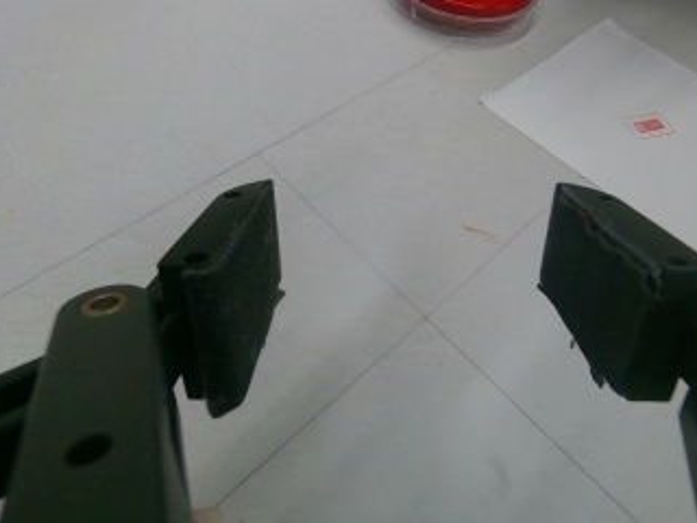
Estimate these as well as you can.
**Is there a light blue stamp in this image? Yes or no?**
no

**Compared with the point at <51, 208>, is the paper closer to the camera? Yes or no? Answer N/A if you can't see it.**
no

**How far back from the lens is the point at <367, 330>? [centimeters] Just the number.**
14.8

